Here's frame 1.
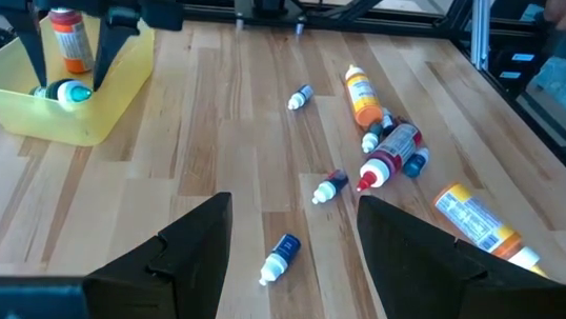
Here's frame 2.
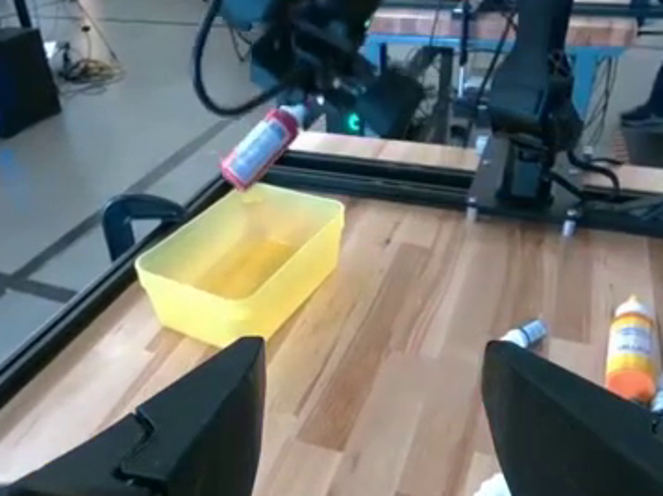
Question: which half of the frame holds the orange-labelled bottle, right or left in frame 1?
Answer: left

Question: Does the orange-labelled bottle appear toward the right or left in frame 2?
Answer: right

